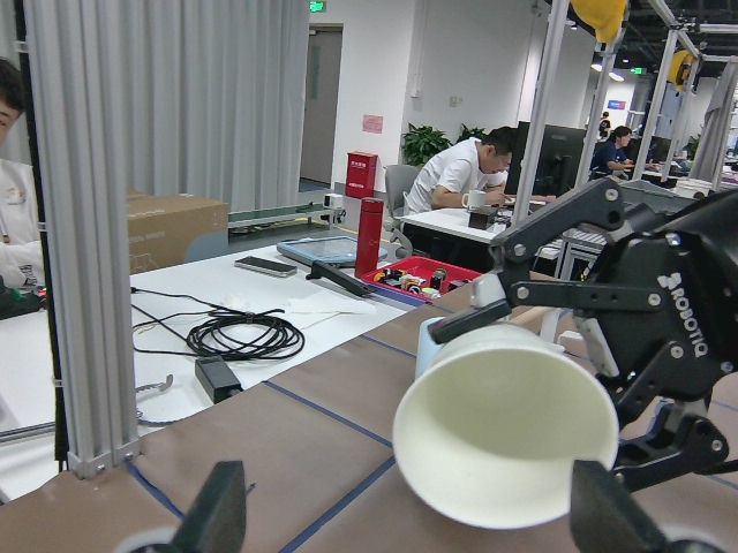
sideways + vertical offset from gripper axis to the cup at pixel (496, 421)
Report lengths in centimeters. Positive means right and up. (5.6, -3.4)
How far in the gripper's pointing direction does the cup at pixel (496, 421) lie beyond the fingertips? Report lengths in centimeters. 12.9
